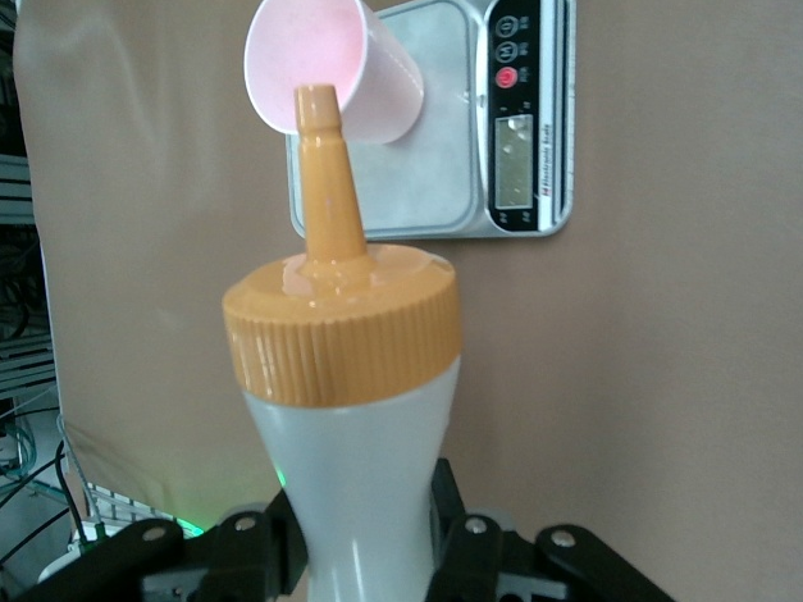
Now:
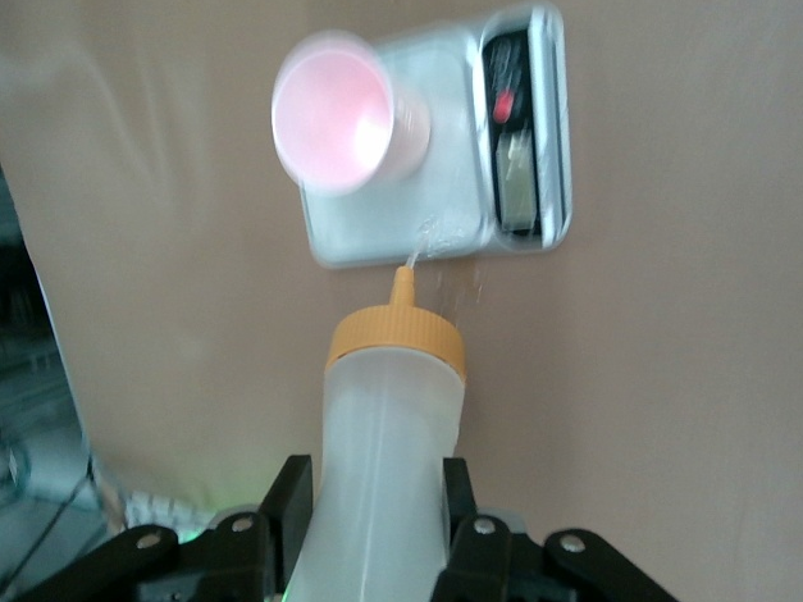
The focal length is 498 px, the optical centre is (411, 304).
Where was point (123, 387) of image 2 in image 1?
[103, 367]
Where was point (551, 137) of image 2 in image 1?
[555, 113]
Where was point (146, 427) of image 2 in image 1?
[120, 411]
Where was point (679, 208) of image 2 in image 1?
[696, 197]
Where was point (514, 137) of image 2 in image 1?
[515, 110]
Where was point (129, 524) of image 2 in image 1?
[91, 516]
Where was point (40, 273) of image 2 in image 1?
[43, 243]
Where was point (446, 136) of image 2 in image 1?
[441, 103]
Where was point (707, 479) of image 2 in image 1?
[715, 527]
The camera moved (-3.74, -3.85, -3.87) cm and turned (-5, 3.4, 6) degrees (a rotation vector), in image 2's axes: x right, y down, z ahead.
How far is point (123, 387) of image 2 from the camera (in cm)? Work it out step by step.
In image 1: (103, 367)
Lens distortion: small
Without the rotation = (103, 367) rotated by (5, -3.4, -6) degrees = (70, 359)
Shift in x = 70 - 123 = -53 px
Pixels from centre = 70 - 411 = -341 px
Depth = (focal length × move right - pixels from centre × move ahead) / shift = (498 × (-3.74) - (-341) × (-3.87)) / (-53) = (-1862.52 - 1319.67) / (-53) = -3182.19 / (-53) = 60.0 cm
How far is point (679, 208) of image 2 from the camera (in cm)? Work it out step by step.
In image 1: (696, 197)
Lens distortion: small
Without the rotation = (696, 197) rotated by (5, -3.4, -6) degrees = (650, 127)
Shift in y = 127 - 208 = -81 px
Pixels from centre = 127 - 304 = -177 px
Depth = (focal length × move down - pixels from centre × move ahead) / shift = (498 × (-3.85) - (-177) × (-3.87)) / (-81) = (-1917.3 - 684.99) / (-81) = -2602.29 / (-81) = 32.1 cm
